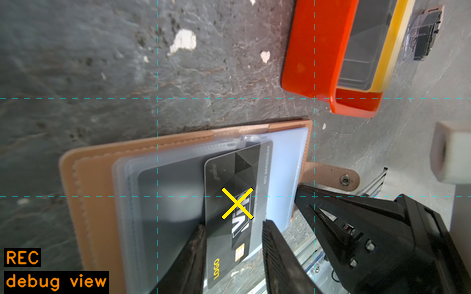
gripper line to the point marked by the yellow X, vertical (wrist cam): Up by 0.8 cm.
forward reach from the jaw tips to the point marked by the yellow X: 1.4 cm.
